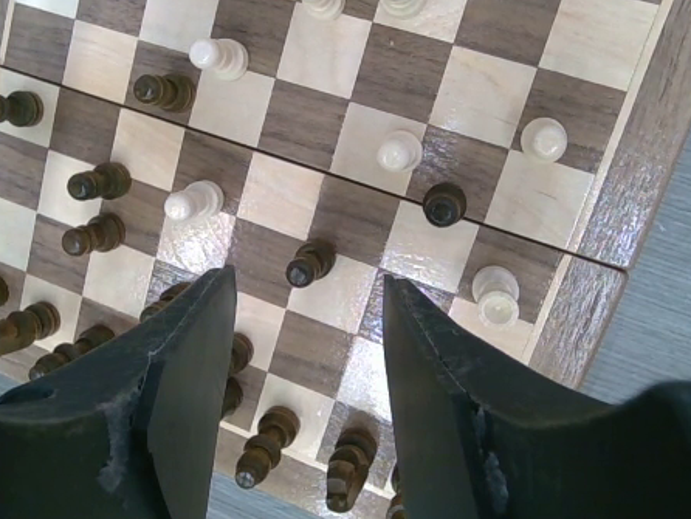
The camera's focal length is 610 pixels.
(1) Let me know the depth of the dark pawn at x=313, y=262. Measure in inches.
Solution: Around 8.7 inches.
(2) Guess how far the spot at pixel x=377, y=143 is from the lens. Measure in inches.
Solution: Around 8.9 inches.
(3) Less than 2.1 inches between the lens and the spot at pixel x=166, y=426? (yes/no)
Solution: No
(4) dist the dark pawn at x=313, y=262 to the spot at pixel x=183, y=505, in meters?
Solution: roughly 0.128 meters
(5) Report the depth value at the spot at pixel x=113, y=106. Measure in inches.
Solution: 9.6 inches.
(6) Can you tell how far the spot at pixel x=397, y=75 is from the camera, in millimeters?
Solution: 220 millimeters, roughly.
